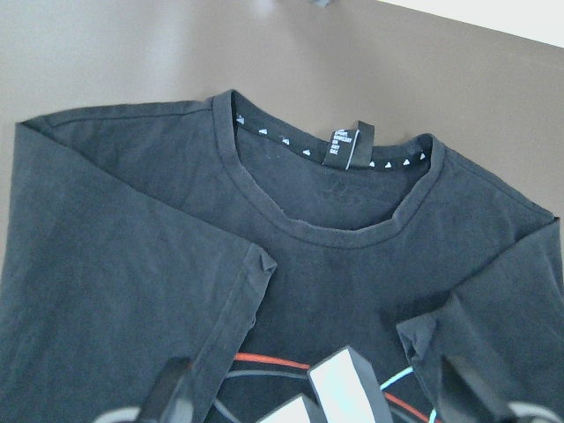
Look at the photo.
Input: Which one is closer up, the point at (67, 48) or the point at (256, 359)? Use a full sentence.
Output: Between the point at (67, 48) and the point at (256, 359), the one more in the foreground is the point at (256, 359).
Input: Need depth of the point at (131, 345) from the camera. No need to be exact. Use a full sentence.
Output: The distance from the camera to the point at (131, 345) comes out to 10 inches.
Input: Compute the depth of the point at (351, 80) in camera coordinates. No need to be exact. Use a full sentence.
Output: From the viewpoint of this photo, the point at (351, 80) is 16 inches away.
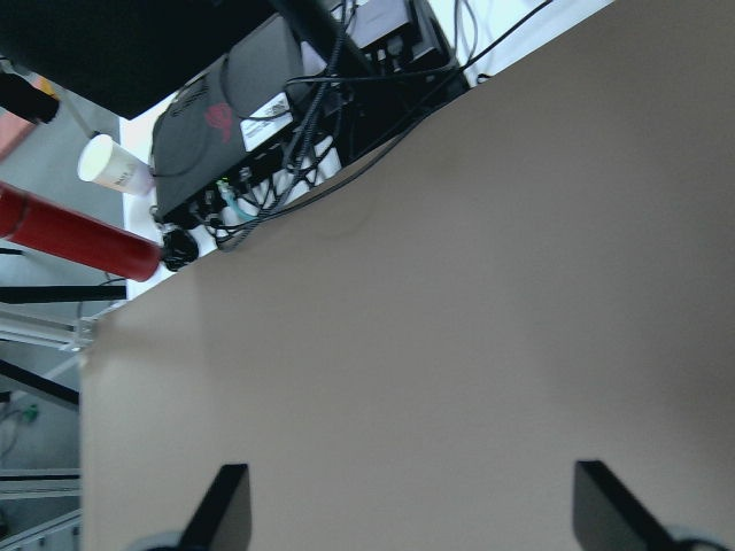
Input: Which one is closer up, the point at (618, 429) or the point at (277, 130)? Use a full sentence.
Output: Between the point at (618, 429) and the point at (277, 130), the one more in the foreground is the point at (618, 429).
Input: Need depth of the point at (447, 378) from the camera. No need to be exact. Use a full sentence.
Output: The distance from the camera to the point at (447, 378) comes out to 17 inches.
Input: Compute the depth of the point at (524, 156) in camera coordinates. No need to be exact. Use a full sentence.
Output: From the viewpoint of this photo, the point at (524, 156) is 18 inches away.
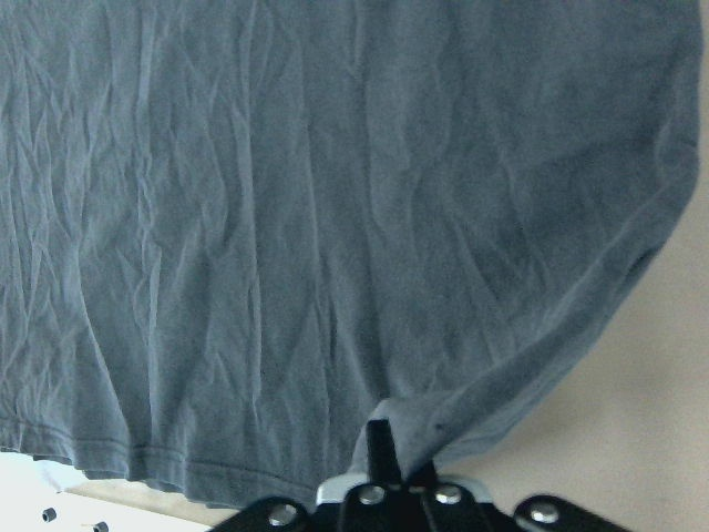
Input: Which one is closer up, the point at (445, 513) or the point at (347, 245)? Use a full sentence.
Output: Between the point at (445, 513) and the point at (347, 245), the one more in the foreground is the point at (445, 513).
Input: Need depth of the point at (466, 349) from the camera. No need to be exact. Use a full sentence.
Output: The distance from the camera to the point at (466, 349) comes out to 9 inches.
Input: Compute the depth of the point at (279, 235) in camera coordinates. No need to be exact. Use a full sentence.
Output: From the viewpoint of this photo, the point at (279, 235) is 10 inches away.
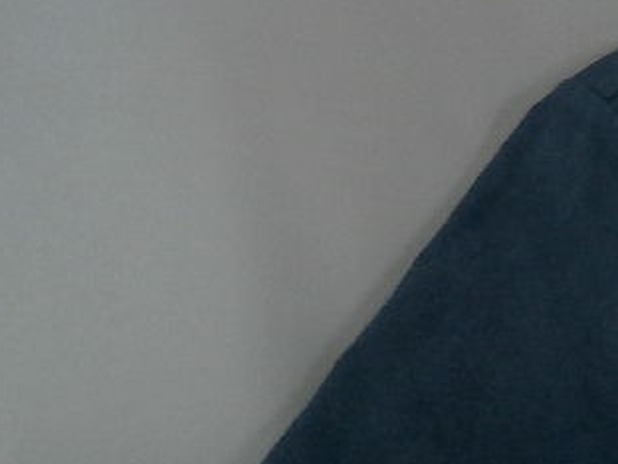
Input: Need depth of the point at (444, 284) from the camera. No need to be exact. Use a full sentence.
Output: The distance from the camera to the point at (444, 284) comes out to 10 inches.
Input: Compute the depth of the point at (28, 244) in camera coordinates. No need to be exact. Use a full sentence.
Output: From the viewpoint of this photo, the point at (28, 244) is 9 inches away.
